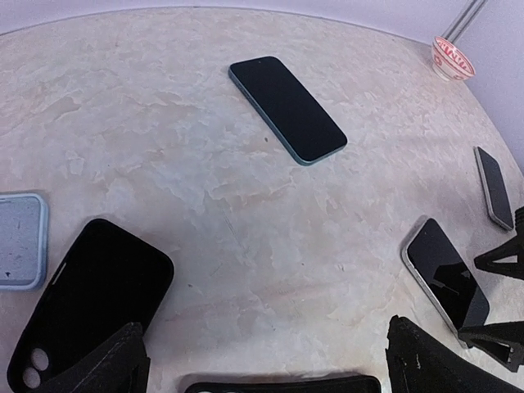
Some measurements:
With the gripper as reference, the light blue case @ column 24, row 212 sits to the left.
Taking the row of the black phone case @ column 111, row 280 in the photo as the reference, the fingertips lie below it.
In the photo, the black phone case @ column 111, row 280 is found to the left of the gripper.
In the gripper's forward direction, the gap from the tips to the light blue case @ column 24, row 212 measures 9.1 centimetres.
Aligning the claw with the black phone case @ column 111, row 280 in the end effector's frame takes 10.6 centimetres left and 4.2 centimetres down.
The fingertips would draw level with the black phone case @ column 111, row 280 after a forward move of 7.1 centimetres.
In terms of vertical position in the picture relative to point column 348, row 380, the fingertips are further up.
